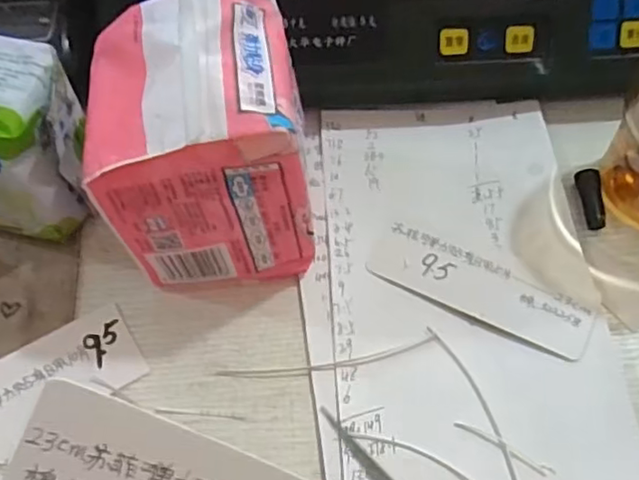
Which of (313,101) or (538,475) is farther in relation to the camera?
(313,101)

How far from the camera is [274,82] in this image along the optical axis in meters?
0.252

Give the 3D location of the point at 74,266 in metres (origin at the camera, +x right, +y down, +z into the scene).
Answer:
(-0.132, 0.014, 0.330)

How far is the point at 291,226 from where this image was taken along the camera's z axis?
0.292 metres

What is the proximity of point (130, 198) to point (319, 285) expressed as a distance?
111 millimetres

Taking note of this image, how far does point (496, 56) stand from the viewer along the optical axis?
36.4cm

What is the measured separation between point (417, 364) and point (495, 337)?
41 mm

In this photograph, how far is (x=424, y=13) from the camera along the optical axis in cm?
35.0

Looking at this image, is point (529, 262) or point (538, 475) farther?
point (529, 262)

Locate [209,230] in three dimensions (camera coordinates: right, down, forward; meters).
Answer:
(-0.050, -0.004, 0.282)

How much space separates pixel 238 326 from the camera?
31.5 cm

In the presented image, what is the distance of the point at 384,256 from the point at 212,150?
0.416ft

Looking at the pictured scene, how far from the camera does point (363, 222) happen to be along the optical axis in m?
0.346

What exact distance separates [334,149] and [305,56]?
0.056m

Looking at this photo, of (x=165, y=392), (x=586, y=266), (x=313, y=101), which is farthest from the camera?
(x=313, y=101)

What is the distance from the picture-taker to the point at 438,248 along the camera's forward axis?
335mm

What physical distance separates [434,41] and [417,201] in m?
0.093

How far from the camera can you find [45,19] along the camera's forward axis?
1.198 ft

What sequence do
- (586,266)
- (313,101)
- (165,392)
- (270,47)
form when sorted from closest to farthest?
(270,47)
(165,392)
(586,266)
(313,101)

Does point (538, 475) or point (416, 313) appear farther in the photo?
point (416, 313)

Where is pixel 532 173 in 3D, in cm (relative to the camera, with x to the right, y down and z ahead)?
(12.1, -3.8, 35.7)

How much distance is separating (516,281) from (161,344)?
18.3 cm

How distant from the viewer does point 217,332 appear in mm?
313
